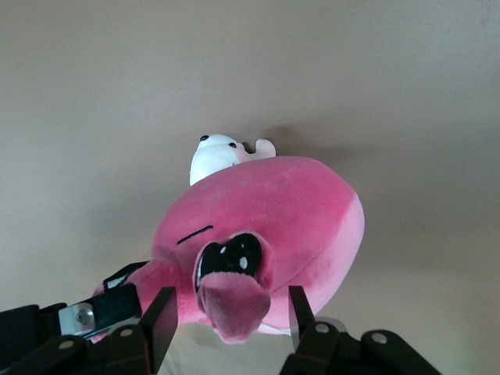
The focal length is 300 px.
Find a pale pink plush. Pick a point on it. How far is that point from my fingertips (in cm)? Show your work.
Where the fingertips would meet: at (231, 298), depth ≈ 16.4 cm
Pale pink plush: at (302, 212), depth ≈ 20.2 cm
Forward = object depth − fingertip depth = 20.2 − 16.4 = 3.8 cm
Right of the fingertips ≈ 4.5 cm
Down from the fingertips ≈ -4.4 cm
Distance = √(forward² + right² + down²) = √(3.8² + 4.5² + (-4.4)²) = 7.4 cm
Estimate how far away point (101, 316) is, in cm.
16.7
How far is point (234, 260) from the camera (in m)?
0.173
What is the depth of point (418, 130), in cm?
45.3
